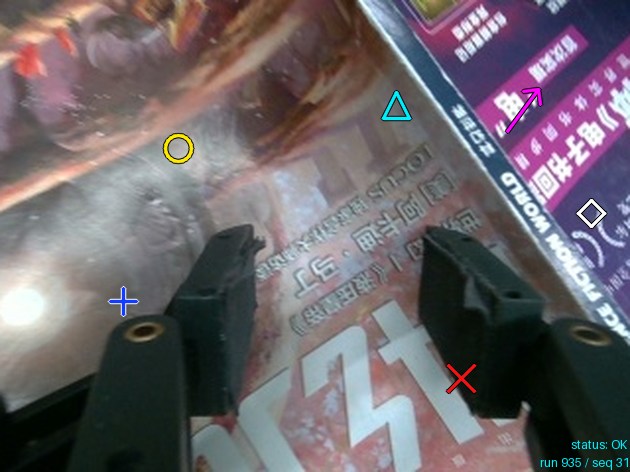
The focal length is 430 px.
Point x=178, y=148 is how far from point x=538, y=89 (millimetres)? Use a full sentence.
Measured in 3D, the distance from point x=538, y=89 to point x=178, y=148 is 128 millimeters.

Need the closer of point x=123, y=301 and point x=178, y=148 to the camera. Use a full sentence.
Depth-wise, of point x=123, y=301 and point x=178, y=148, the nearer is point x=123, y=301.

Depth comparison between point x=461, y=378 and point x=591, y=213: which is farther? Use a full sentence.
Of point x=461, y=378 and point x=591, y=213, the more distant from the viewpoint is point x=591, y=213.

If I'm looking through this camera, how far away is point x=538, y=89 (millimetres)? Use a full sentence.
The camera sees point x=538, y=89 at a depth of 157 millimeters.

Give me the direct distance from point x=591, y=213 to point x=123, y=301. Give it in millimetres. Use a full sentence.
From point x=591, y=213 to point x=123, y=301 it is 151 millimeters.

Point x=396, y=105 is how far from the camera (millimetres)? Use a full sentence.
Point x=396, y=105 lies at roughly 141 millimeters from the camera.

